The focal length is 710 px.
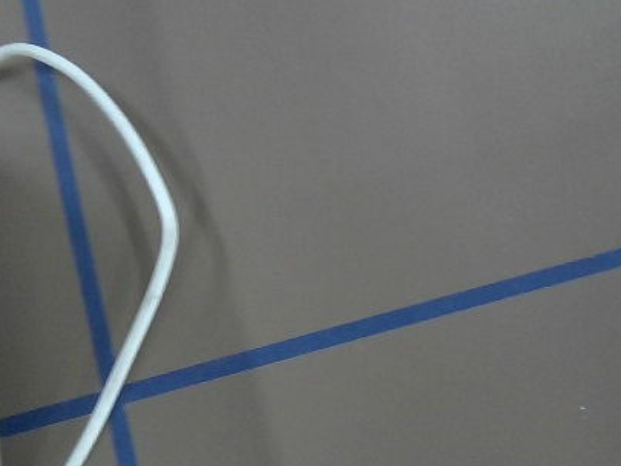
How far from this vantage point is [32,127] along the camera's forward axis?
0.392 meters

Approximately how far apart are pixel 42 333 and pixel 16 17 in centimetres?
17.8

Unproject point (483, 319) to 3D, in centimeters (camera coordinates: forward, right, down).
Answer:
(38.6, 9.4, 4.7)

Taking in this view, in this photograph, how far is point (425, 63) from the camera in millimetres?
409

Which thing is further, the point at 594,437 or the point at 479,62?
the point at 479,62

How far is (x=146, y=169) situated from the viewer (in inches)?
14.47

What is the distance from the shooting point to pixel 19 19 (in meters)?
0.401

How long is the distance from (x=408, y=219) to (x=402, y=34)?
0.107m

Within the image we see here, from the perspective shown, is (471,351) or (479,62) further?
(479,62)

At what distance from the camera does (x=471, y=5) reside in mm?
416

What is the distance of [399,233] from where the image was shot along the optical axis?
391mm

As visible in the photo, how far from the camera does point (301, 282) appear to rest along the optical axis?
38.4 cm

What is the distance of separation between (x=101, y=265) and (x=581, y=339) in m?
0.262

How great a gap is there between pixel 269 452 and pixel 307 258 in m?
0.105

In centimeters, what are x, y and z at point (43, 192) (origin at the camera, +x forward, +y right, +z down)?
(38.6, -14.5, -2.2)

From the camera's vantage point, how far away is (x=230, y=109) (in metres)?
0.399

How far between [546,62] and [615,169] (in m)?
0.072

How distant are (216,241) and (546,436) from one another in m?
0.204

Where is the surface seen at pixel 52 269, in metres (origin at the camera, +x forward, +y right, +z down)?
(0.380, -0.138, 0.019)

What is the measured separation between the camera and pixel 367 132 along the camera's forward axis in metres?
0.400
